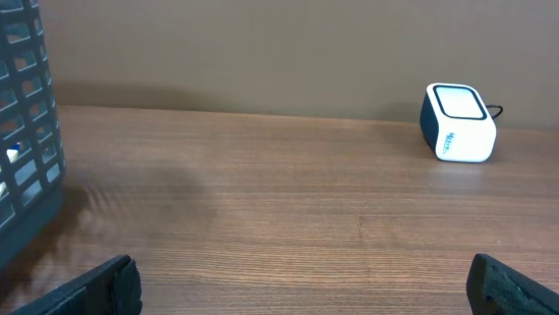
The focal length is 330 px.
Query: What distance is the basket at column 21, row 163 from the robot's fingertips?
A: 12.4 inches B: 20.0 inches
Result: A
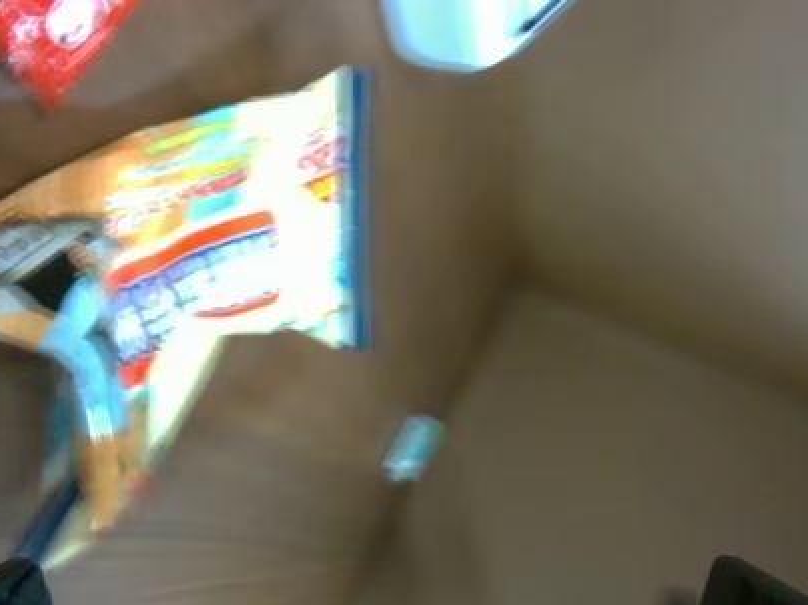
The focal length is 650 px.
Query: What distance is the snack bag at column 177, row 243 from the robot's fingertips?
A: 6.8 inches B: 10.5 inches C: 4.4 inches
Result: A
